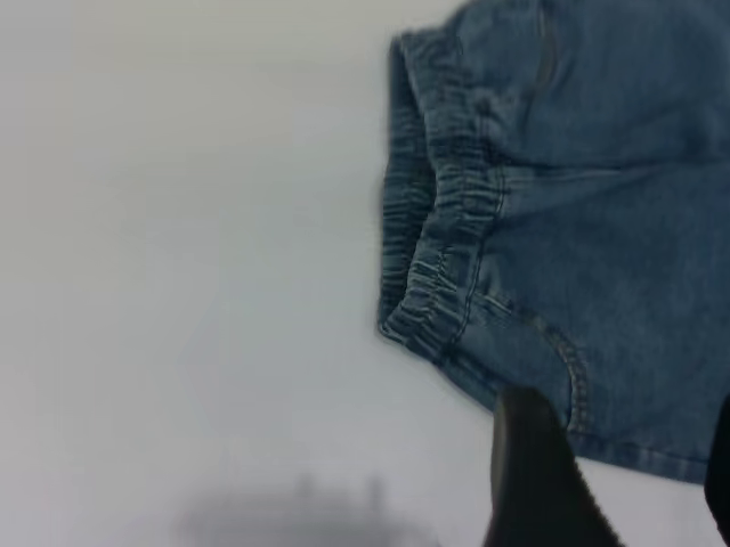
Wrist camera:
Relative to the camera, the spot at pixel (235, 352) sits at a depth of 42.9 centimeters.
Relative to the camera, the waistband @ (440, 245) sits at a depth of 43.6 centimeters.
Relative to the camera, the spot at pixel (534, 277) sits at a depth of 44.3 centimeters.
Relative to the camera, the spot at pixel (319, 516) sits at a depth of 40.7 centimeters.
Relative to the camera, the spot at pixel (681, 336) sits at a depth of 44.4 centimeters.
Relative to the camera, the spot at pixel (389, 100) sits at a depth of 48.4 centimeters.
